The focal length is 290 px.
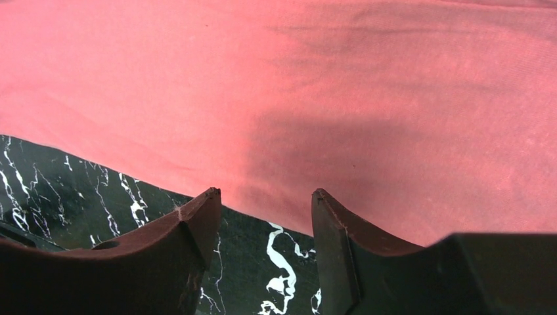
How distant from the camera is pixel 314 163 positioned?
0.167 meters

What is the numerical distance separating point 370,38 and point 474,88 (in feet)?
0.165

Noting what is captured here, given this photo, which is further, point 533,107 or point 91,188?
point 91,188

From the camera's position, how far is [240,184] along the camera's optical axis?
19.4 centimetres

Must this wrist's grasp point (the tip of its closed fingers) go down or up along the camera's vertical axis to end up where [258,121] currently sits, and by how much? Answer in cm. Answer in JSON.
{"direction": "up", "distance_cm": 4.1}

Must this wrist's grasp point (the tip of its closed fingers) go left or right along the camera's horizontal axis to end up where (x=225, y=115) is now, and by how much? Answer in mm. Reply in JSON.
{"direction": "left", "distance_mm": 25}

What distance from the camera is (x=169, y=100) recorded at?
0.187 metres

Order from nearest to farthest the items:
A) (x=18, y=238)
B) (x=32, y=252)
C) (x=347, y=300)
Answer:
(x=32, y=252)
(x=347, y=300)
(x=18, y=238)

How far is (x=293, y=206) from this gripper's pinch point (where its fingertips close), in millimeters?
42

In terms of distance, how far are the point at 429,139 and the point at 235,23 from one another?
0.115 meters

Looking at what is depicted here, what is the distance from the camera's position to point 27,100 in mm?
245

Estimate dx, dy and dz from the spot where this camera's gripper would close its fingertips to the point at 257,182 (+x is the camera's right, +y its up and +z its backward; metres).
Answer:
(-0.006, 0.003, -0.039)

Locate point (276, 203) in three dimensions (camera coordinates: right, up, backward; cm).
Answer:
(-0.2, -2.9, -18.9)

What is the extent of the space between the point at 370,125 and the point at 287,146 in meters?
0.049

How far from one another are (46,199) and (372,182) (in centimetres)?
34.2

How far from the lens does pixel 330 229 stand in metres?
0.092

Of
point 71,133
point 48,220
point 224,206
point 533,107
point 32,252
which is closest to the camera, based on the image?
point 32,252

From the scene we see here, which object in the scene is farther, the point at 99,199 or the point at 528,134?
the point at 99,199

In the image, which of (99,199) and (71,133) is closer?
(71,133)

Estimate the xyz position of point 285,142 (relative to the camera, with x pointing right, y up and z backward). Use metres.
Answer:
(0.004, 0.011, -0.168)

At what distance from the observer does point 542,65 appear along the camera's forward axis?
0.112m

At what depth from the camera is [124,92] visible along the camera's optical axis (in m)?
0.199

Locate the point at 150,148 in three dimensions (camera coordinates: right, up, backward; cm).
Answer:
(-9.6, 0.9, -21.2)

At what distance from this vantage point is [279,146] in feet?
0.562

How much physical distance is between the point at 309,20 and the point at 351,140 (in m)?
0.064

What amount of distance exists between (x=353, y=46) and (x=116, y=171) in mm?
215

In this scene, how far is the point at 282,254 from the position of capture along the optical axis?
20.9 centimetres
